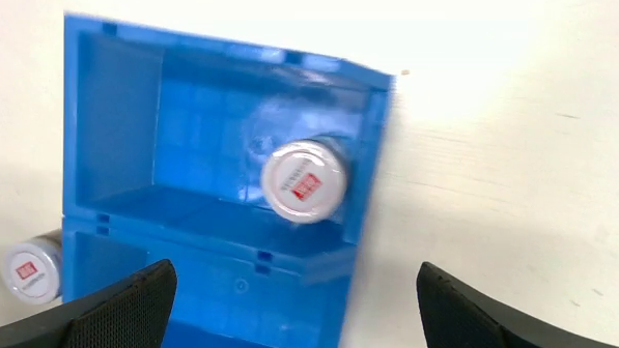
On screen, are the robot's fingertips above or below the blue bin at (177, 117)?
below
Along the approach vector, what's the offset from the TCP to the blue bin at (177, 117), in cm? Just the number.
25.8
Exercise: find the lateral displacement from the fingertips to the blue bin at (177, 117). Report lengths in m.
left 0.130
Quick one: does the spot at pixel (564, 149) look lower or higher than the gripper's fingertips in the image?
higher
